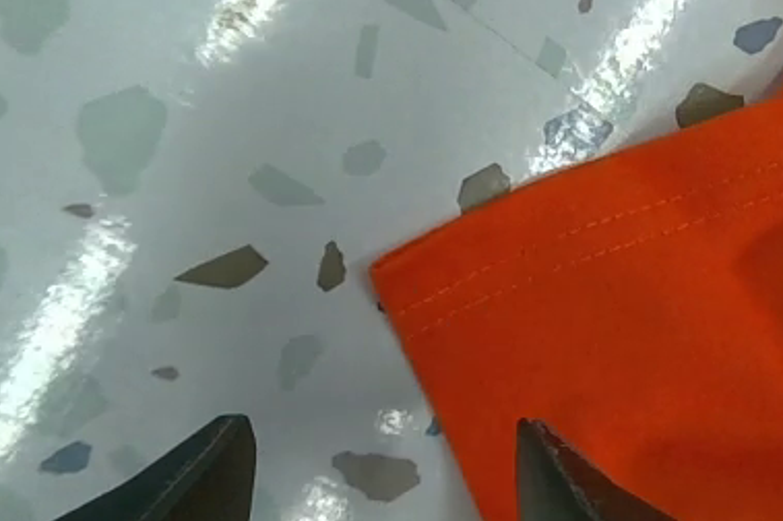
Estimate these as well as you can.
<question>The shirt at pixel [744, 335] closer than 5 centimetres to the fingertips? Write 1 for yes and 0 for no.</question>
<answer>0</answer>
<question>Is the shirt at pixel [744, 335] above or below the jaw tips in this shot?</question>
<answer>above</answer>
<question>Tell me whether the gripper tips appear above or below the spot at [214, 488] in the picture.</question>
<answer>above</answer>
